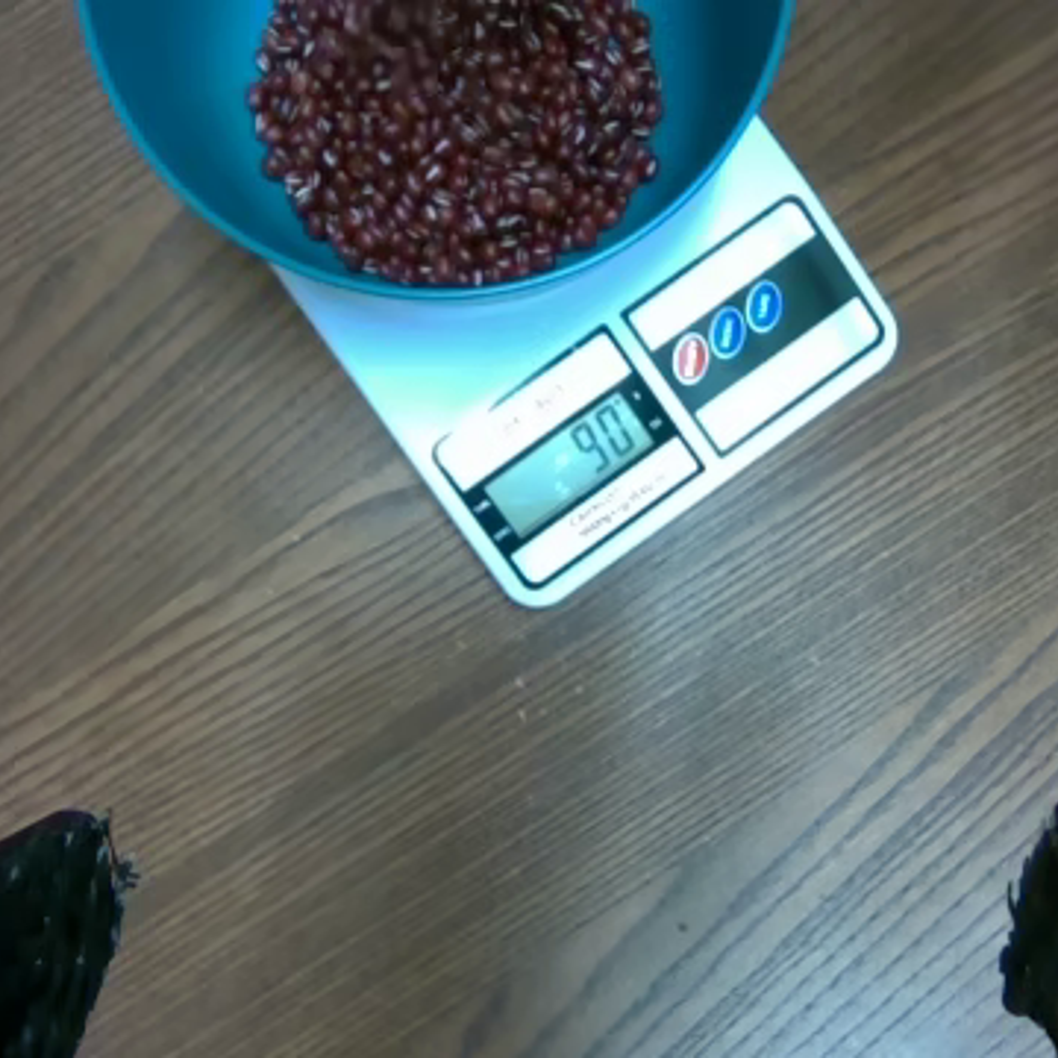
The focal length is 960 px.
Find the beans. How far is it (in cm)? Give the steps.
Position in the image: (462, 133)
Edges: (263, 144), (650, 144)
Size in pixels = 650 - 263 = 387 px
Actual size ≈ 11.2 cm
Depth = focal length · actual size / size in pixels = 960 · 11.2 / 387 = 27.8 cm
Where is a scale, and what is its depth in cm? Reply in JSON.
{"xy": [668, 412], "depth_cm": 30.2}
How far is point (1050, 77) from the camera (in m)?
0.327
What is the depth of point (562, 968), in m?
0.313
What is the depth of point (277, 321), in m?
0.318
